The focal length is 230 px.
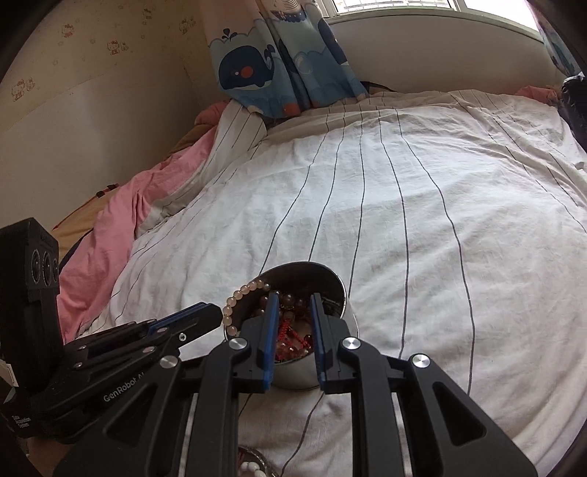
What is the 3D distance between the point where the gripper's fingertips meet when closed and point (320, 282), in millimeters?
56

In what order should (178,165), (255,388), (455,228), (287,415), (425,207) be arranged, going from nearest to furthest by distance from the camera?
(255,388), (287,415), (455,228), (425,207), (178,165)

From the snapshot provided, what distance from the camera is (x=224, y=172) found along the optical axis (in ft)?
2.001

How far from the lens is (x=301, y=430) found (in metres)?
0.115

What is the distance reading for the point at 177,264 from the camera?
0.307m

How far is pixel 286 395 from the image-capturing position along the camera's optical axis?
0.466ft

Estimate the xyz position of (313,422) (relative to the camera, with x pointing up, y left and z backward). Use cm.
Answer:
(-11.7, -1.2, -11.6)

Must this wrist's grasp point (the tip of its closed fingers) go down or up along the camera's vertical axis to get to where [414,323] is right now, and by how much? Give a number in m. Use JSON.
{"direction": "down", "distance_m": 0.020}

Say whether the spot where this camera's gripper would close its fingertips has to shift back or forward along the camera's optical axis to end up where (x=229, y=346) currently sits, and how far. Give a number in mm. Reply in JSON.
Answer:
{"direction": "back", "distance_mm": 56}

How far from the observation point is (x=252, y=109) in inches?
27.33

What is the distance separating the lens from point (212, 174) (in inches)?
23.40

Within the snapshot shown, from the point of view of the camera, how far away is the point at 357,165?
1.305 feet

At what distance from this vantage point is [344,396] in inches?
4.81

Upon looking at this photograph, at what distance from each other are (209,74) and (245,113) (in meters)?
0.544

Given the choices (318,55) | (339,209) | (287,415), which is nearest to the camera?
(287,415)

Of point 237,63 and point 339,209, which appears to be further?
point 237,63

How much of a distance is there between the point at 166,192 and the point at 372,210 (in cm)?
49.2

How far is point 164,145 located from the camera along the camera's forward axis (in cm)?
85.4

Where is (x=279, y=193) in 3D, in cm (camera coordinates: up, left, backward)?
(9.4, 2.8, -39.8)

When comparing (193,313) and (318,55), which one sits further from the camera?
(318,55)

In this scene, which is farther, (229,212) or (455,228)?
(229,212)

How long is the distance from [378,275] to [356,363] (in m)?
0.140

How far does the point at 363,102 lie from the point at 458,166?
51.8 cm

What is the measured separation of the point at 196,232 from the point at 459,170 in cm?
45.3

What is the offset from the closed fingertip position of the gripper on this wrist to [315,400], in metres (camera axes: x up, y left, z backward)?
(-0.071, -0.013, -0.002)

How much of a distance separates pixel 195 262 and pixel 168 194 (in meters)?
0.328

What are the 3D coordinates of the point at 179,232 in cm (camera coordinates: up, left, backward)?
(2.9, 23.6, -41.9)
